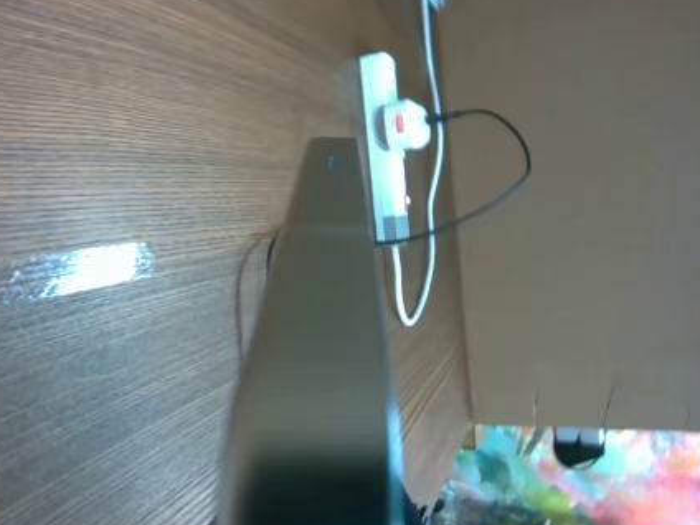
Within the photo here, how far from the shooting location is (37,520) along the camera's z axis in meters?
0.204

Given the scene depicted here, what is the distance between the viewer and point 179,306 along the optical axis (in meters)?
0.288

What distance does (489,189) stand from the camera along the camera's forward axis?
3.023 feet

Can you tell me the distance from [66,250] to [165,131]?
9.3cm

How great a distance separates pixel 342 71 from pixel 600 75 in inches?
20.09

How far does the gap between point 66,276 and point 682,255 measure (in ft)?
2.834

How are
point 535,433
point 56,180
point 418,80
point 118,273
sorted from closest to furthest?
point 56,180 < point 118,273 < point 418,80 < point 535,433

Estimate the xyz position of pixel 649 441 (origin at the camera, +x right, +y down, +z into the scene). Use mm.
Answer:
(1234, 740, 2261)

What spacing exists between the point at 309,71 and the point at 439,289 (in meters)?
0.449

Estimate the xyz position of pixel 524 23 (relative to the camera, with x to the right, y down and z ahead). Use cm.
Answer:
(27.6, -38.0, 86.4)

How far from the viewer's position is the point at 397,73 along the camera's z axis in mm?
685

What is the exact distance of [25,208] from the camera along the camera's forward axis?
20.8cm

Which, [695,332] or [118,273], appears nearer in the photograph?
[118,273]

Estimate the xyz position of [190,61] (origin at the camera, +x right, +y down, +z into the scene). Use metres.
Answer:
(-0.094, -0.118, 0.310)

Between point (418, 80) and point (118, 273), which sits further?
point (418, 80)

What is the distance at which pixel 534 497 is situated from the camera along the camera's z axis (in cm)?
246.7

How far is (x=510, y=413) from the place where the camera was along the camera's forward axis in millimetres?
958

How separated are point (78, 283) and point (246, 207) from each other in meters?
0.143

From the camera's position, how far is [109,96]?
0.252 meters

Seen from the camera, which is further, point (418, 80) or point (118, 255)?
point (418, 80)

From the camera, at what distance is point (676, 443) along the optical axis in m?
2.229

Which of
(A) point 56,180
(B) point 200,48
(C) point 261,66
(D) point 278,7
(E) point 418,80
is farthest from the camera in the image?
(E) point 418,80

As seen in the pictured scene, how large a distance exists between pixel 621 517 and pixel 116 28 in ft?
8.948
